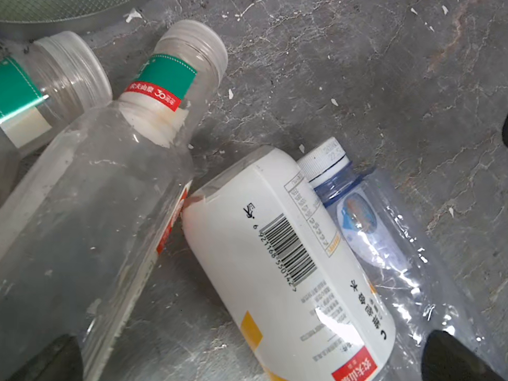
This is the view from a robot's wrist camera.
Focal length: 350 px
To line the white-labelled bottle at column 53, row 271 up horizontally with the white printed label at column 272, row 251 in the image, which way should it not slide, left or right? Left.
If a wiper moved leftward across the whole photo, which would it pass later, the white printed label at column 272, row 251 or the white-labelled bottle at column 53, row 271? The white-labelled bottle.
